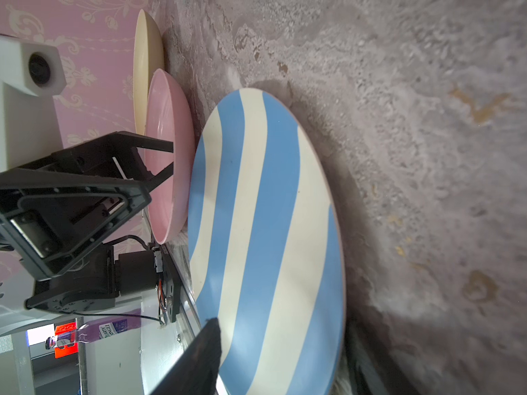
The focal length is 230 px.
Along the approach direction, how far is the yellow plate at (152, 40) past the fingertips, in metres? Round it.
0.32 metres
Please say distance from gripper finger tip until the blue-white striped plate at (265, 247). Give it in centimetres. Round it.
5 centimetres
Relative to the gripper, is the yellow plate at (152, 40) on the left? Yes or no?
Yes
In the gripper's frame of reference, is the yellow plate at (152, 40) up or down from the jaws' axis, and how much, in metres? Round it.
0.13 metres up
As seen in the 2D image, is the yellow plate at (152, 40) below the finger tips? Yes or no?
No
